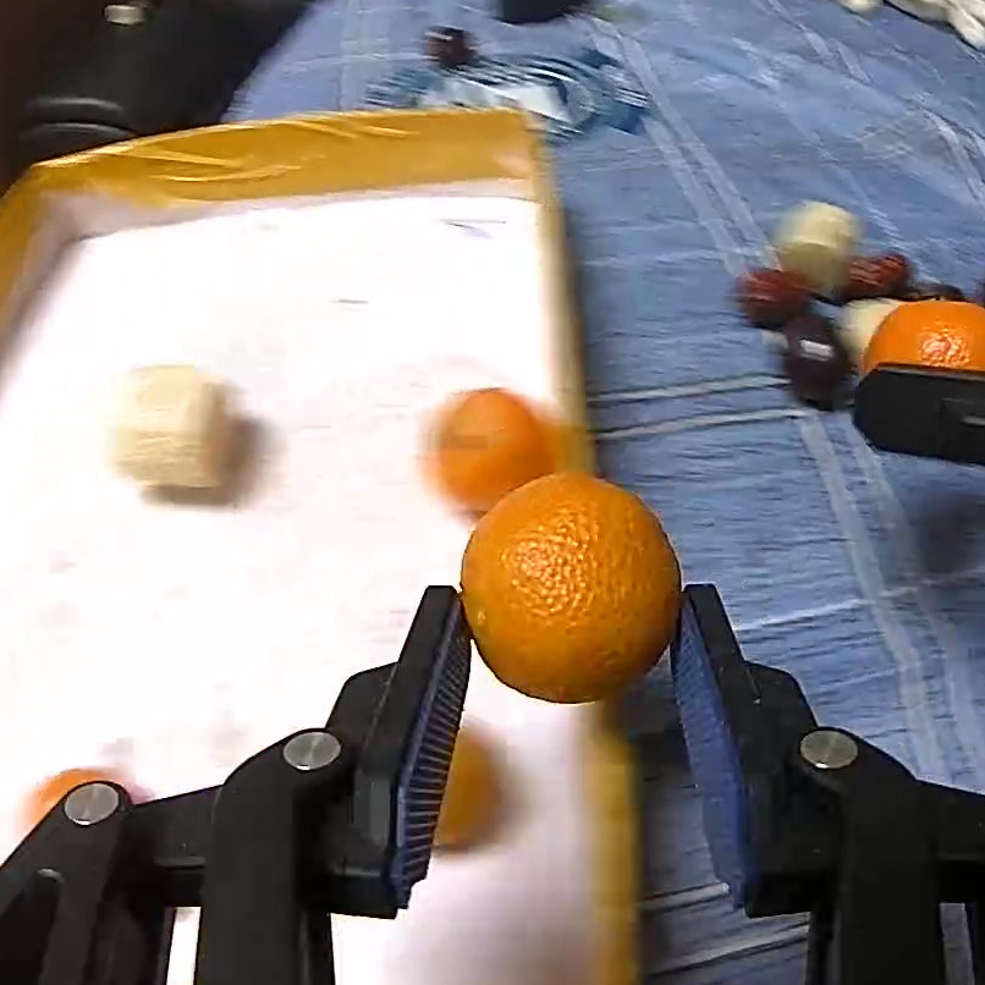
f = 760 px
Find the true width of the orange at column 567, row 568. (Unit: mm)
33
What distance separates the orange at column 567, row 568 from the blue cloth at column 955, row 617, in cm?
14.5
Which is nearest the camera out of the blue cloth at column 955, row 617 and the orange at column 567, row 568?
orange
